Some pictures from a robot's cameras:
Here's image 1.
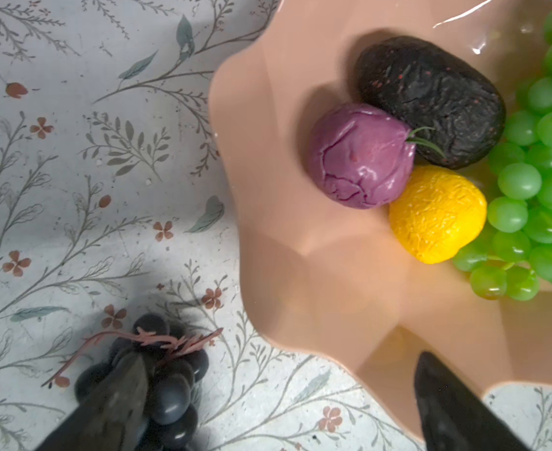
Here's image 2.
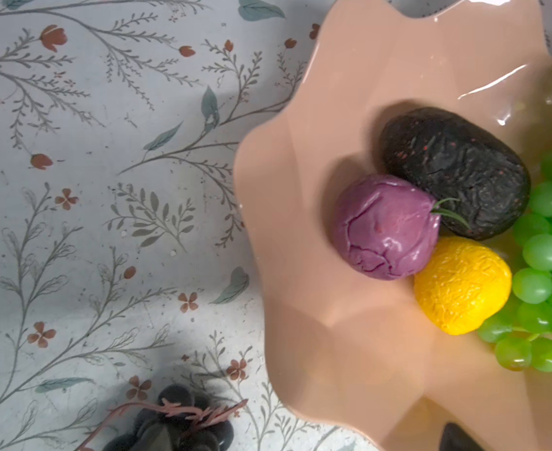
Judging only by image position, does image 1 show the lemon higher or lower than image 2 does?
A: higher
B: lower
A
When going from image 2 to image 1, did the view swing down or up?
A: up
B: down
B
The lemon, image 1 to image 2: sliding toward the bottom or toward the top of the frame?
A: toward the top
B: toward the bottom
B
